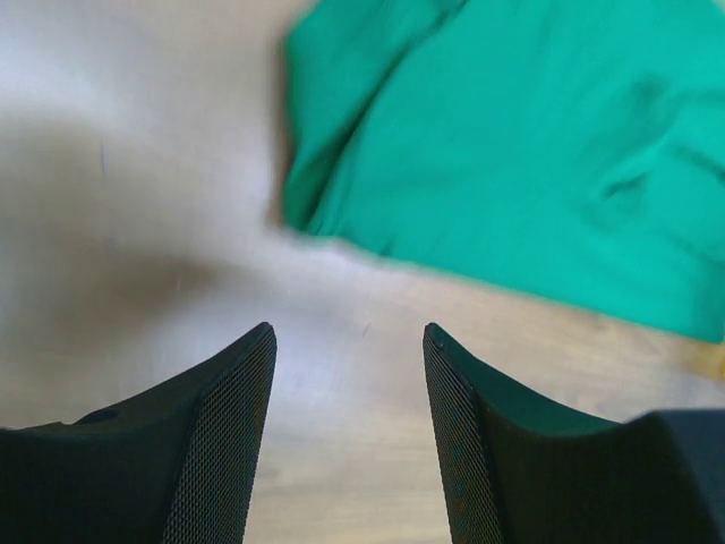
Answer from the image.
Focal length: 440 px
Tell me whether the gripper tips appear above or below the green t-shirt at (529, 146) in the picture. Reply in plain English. The gripper tips appear below the green t-shirt at (529, 146) in the picture.
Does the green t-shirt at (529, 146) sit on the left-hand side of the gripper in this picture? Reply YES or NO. NO
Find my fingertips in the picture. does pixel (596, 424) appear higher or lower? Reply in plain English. Pixel (596, 424) is lower in the picture.
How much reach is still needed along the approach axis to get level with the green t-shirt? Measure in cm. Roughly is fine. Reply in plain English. The forward distance from the fingertips along the gripper's pointing direction to the green t-shirt is 13 centimeters.
